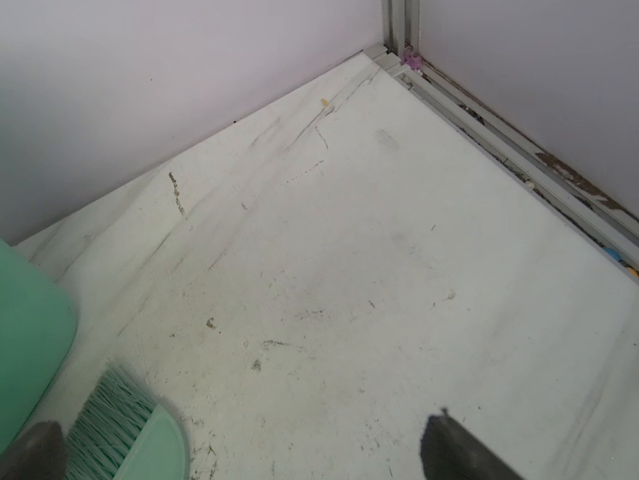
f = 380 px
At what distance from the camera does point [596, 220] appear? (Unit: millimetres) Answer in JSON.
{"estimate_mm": 350}
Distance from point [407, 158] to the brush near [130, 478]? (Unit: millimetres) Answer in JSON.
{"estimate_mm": 350}
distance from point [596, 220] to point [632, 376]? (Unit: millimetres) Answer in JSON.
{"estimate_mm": 118}
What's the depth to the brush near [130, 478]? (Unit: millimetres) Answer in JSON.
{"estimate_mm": 275}
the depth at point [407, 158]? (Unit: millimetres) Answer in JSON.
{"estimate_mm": 391}
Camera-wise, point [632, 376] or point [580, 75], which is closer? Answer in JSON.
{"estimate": "point [632, 376]"}
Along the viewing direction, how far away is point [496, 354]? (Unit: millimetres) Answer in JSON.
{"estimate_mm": 293}
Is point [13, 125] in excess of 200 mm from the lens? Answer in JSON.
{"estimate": true}
